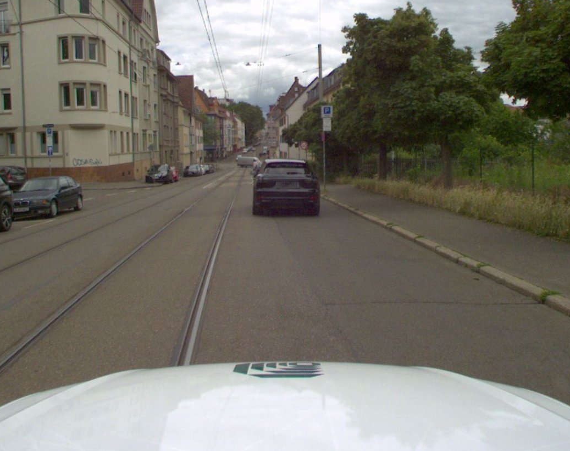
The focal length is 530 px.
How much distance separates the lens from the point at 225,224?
43.9ft

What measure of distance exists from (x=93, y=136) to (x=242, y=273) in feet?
111

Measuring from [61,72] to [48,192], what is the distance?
22188 millimetres

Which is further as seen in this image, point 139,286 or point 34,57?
point 34,57

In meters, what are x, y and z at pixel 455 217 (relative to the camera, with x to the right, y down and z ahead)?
(4.18, -0.23, 13.34)

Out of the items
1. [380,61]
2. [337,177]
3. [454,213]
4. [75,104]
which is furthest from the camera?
[75,104]

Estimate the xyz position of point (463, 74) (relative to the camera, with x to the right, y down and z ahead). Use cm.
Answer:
(524, -439, 1541)

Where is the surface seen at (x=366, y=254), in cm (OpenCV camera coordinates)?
(136, 45, 908)

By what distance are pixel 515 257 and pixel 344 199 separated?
41.4ft

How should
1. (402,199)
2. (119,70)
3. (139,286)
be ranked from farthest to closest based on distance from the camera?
(119,70) > (402,199) > (139,286)

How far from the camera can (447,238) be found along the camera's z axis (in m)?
10.3

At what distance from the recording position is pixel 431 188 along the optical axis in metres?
18.8

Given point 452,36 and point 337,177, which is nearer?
point 452,36

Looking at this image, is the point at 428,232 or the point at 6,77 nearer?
the point at 428,232

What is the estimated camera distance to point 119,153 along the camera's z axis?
4226cm

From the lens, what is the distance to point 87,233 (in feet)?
40.3

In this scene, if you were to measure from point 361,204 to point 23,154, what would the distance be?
30247 millimetres

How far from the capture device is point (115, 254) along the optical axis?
919cm

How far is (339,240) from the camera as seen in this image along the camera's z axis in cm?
1072

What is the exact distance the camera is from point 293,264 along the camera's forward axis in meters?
8.07

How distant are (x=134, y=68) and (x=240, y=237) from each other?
139 feet

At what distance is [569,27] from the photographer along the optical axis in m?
8.01

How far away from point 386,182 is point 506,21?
12481 millimetres
